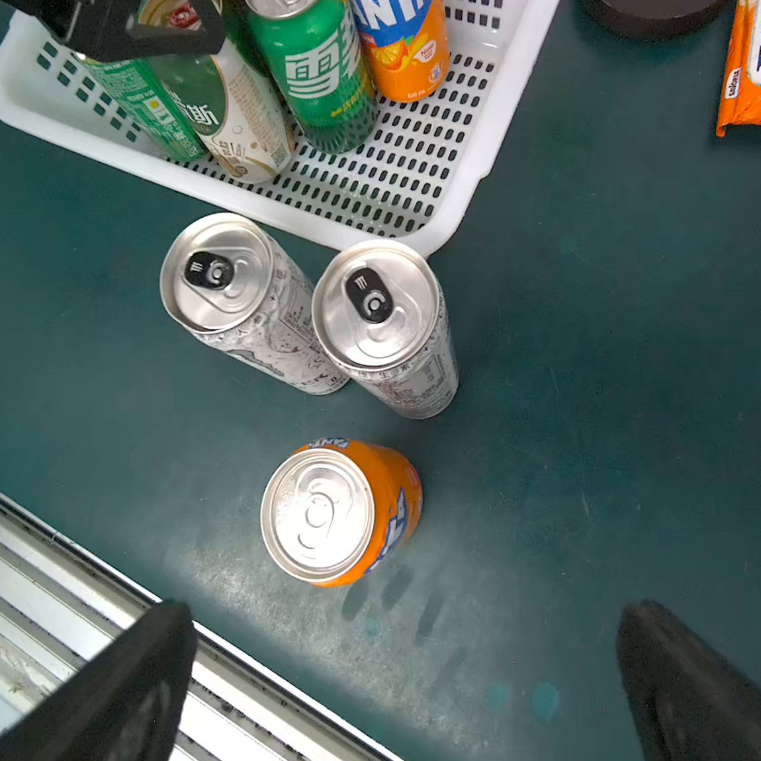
Compared to the drink can @ (x=341, y=505), which way vertically is the orange aluminium Fanta can @ (x=399, y=16) in the image, down or up?
a. down
b. up
-> b.
Straight-line check: does the white perforated basket @ (x=399, y=188) lie more than 6.1 inches from the fingertips?
a. Yes
b. No
-> a.
is the green Sprite can @ (x=302, y=22) too far away for the fingertips if they can only reach 6 inches?
a. Yes
b. No
-> a.
With the gripper not moving, is it right or left that the drink can @ (x=341, y=505) must go in the image to align with it?
a. left
b. right
-> b.
